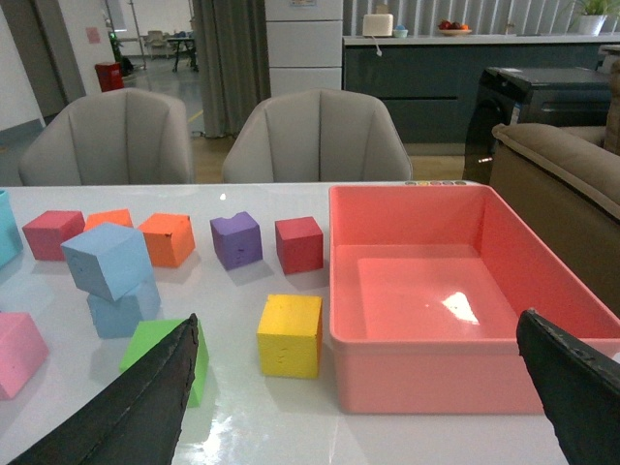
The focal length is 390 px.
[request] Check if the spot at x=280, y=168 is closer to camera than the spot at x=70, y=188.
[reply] No
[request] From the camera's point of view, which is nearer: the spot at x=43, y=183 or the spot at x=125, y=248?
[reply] The spot at x=125, y=248
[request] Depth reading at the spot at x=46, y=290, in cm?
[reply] Approximately 55.1 centimeters
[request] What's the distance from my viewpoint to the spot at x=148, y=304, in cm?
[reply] Approximately 47.5 centimeters
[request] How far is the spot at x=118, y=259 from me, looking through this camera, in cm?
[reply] Approximately 42.2 centimeters
